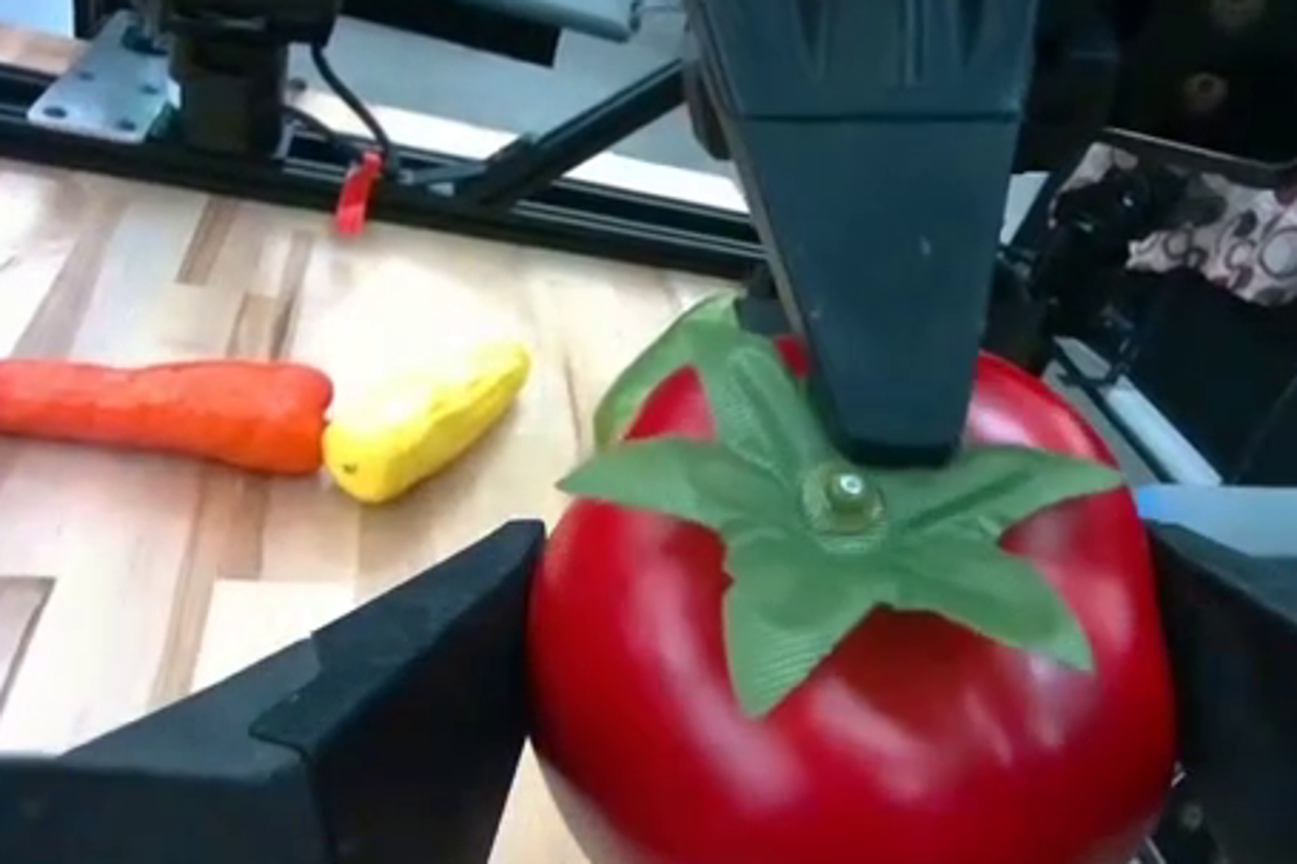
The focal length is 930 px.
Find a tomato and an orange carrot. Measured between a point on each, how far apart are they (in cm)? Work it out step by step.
Tomato: at (950, 777), depth ≈ 7.5 cm
Orange carrot: at (226, 409), depth ≈ 33.3 cm
Offset across the image ≈ 21.0 cm
Depth offset = 33.3 − 7.5 = 25.8 cm
Straight-line distance = √(offset across the image² + depth offset²) = √(21.0² + 25.8²) = 33.3 cm
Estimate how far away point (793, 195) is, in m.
0.091
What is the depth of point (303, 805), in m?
0.061
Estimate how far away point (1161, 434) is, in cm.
255.9
